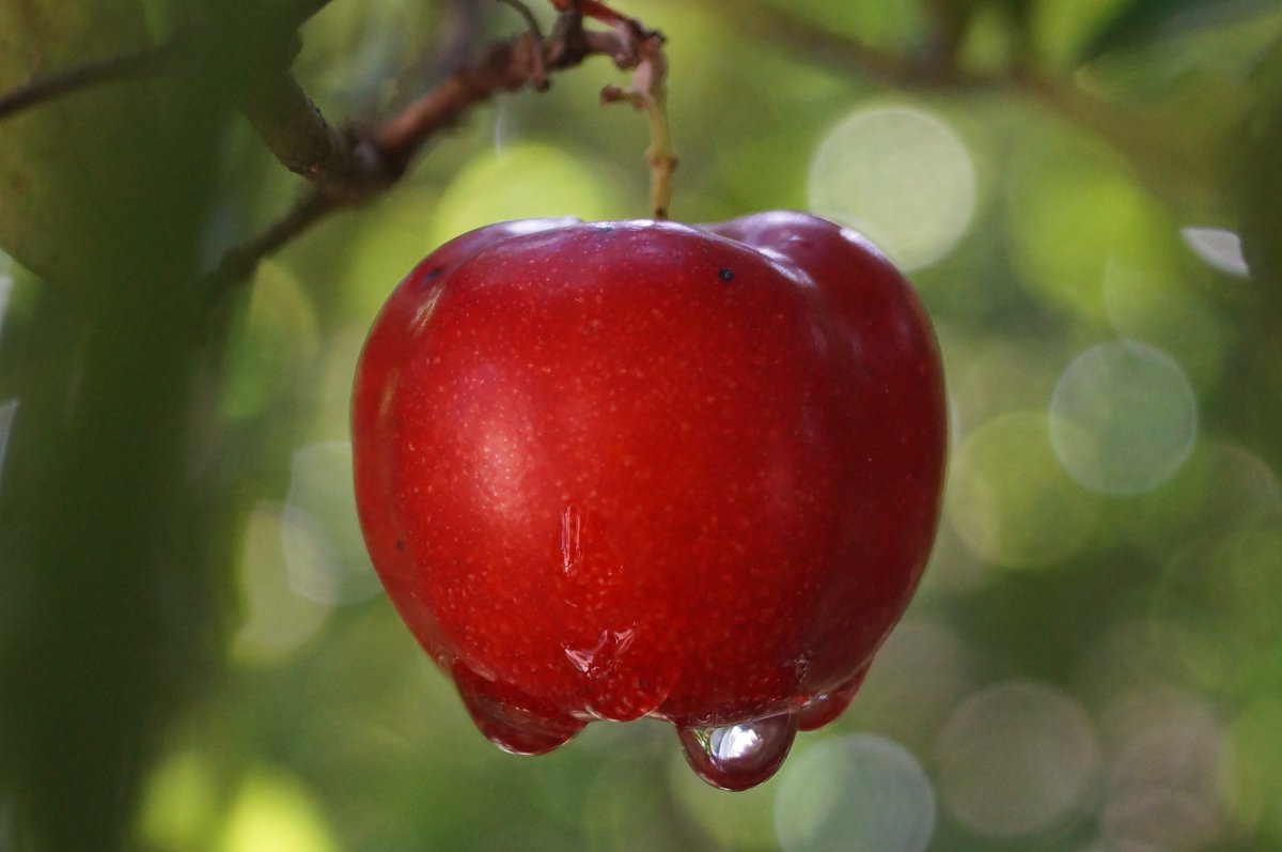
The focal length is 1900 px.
Find the true width of the ripe fruit. Roughly is fine.

0.02 meters

distance camera the water droplet at (513,715)
Roughly is fine.

0.07 meters

